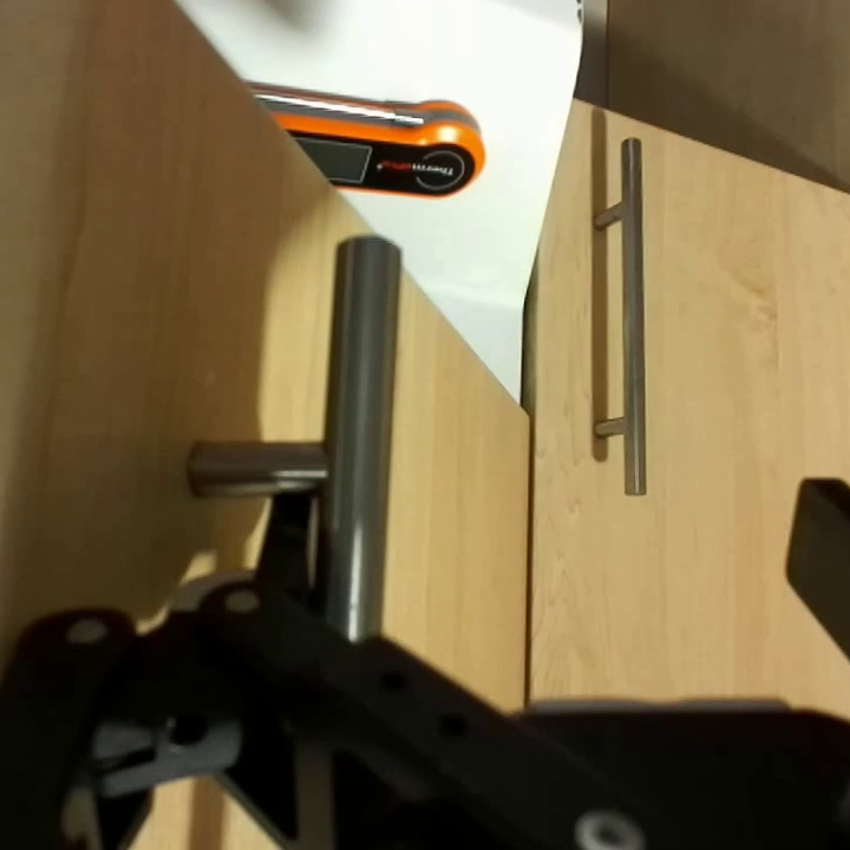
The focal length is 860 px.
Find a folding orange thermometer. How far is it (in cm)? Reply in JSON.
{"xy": [387, 145], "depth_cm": 36.0}
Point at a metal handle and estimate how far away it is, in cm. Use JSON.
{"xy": [623, 426], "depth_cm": 47.7}
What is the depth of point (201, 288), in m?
0.153
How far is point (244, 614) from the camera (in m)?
0.111
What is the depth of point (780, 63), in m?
0.757
